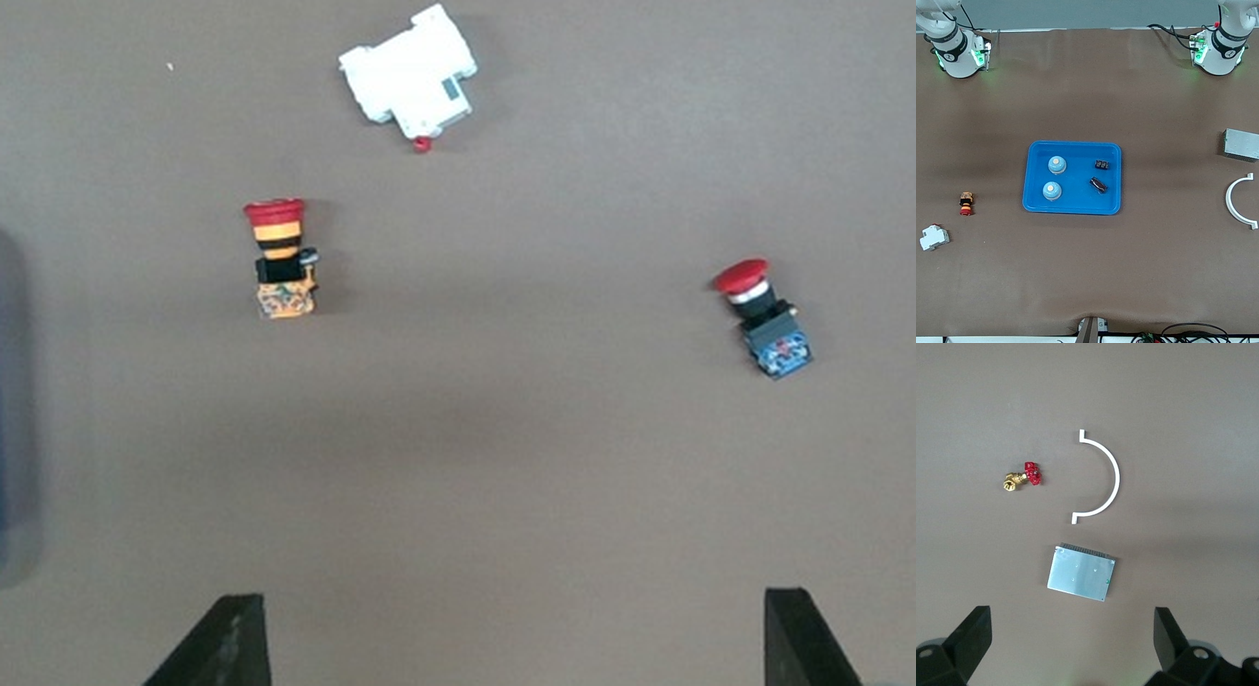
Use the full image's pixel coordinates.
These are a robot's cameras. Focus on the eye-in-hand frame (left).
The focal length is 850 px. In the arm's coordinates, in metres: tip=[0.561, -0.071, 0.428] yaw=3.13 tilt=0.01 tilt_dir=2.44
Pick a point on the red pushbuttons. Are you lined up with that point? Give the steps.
Red pushbuttons: pixel (761, 316)
Going straight down, the gripper lands at: (545, 309)
Offset right in the picture ≈ 0.146 m
Offset up in the picture ≈ -0.003 m
Picture right, in the arm's axes = (cos(yaw), sin(yaw)) = (cos(3.13), sin(3.13)) = (-1.000, 0.012)
Picture up, in the arm's axes = (-sin(yaw), cos(yaw)) = (-0.012, -1.000)
Move = offset right × picture right + offset up × picture up = 0.146 × (-1.000, 0.012) + (-0.003) × (-0.012, -1.000) = (-0.146, 0.005) m
New position = tip + move = (0.561, -0.071) + (-0.146, 0.005) = (0.415, -0.066) m
Distance to move = √((-0.146)² + 0.005²) = 0.146 m
Lined up (within 0.02 m)? 0.146 ≥ 0.02, so no
